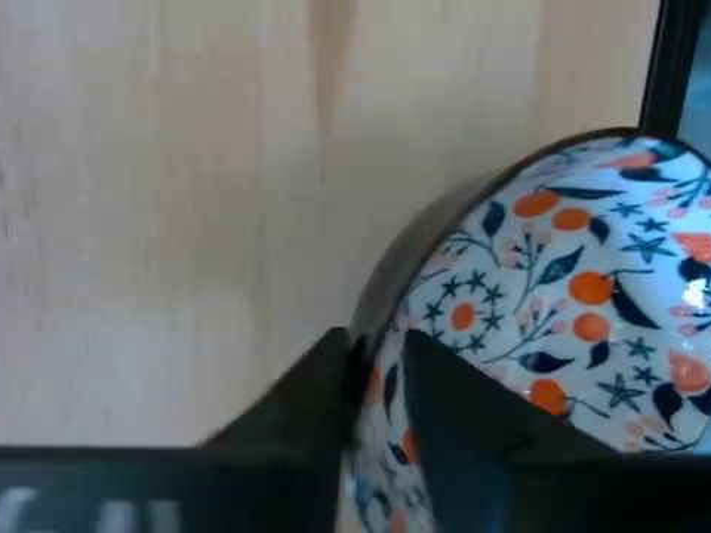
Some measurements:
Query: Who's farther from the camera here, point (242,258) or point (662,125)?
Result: point (662,125)
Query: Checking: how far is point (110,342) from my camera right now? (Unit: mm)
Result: 122
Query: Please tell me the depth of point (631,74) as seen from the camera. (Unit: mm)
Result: 171
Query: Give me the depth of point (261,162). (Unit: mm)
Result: 126
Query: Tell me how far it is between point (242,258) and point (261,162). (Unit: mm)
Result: 26
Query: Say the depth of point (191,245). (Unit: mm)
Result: 124
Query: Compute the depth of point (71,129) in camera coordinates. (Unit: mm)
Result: 106
